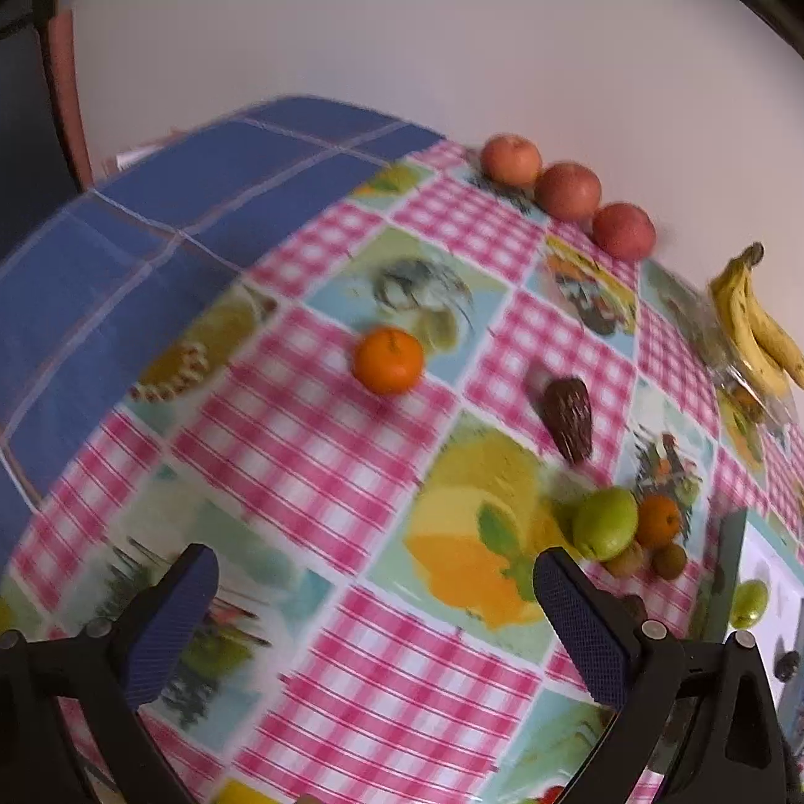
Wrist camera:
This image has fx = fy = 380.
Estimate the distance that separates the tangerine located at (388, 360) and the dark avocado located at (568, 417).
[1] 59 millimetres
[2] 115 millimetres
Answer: 2
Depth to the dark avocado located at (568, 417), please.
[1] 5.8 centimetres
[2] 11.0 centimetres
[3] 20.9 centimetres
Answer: 3
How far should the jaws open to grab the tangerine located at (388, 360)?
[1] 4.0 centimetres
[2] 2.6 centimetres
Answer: 1
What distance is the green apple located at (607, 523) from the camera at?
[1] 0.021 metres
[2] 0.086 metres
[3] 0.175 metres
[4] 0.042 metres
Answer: 3
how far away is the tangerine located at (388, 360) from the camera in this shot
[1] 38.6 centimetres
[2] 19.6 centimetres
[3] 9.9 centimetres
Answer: 2
